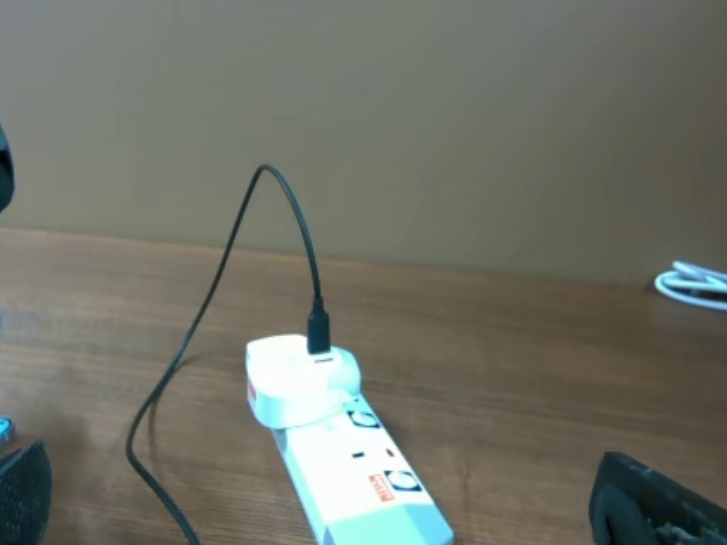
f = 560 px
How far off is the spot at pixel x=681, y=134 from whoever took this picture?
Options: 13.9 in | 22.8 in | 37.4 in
22.8 in
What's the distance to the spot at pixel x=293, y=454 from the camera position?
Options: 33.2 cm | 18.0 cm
33.2 cm
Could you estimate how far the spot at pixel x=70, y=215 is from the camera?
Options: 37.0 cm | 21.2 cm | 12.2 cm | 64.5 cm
64.5 cm
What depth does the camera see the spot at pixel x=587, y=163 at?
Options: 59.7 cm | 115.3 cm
59.7 cm
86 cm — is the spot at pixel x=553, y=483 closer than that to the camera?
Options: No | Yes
Yes
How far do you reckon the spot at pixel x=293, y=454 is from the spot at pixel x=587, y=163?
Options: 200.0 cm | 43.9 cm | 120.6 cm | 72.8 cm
43.9 cm
